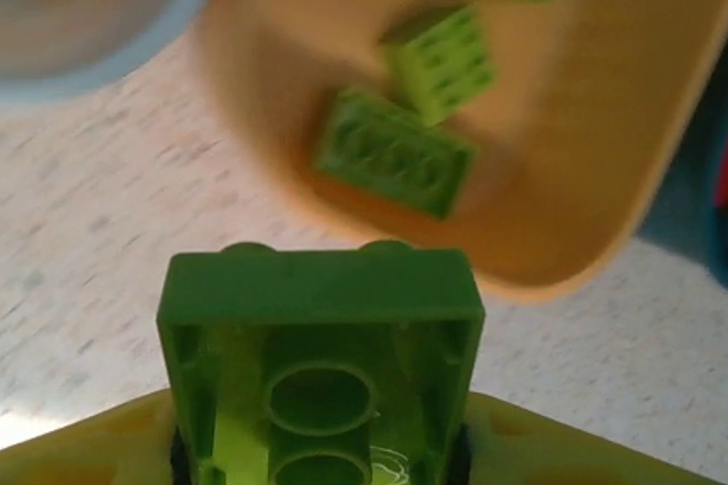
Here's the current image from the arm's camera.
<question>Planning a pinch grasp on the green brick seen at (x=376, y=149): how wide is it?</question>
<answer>roughly 0.030 m</answer>
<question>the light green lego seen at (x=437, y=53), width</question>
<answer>roughly 0.035 m</answer>
